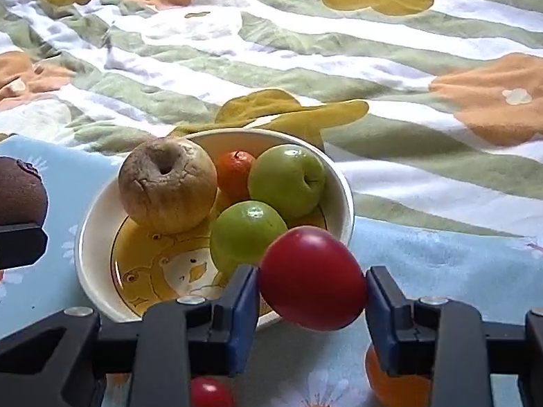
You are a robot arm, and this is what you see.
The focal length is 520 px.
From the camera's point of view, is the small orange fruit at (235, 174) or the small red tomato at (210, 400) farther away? The small orange fruit
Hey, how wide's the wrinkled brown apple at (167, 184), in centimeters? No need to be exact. 7 centimeters
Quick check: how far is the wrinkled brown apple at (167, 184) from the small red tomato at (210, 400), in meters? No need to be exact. 0.15 meters
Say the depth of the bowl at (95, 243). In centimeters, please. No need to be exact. 35 centimeters
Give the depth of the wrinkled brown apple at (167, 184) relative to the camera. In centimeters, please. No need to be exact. 34 centimeters
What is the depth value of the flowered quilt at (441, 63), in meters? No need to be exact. 0.89 meters
